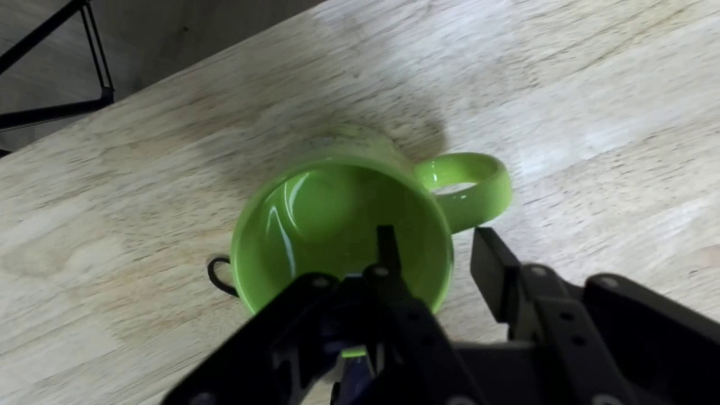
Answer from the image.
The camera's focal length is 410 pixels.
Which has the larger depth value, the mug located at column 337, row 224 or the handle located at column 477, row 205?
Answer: the mug
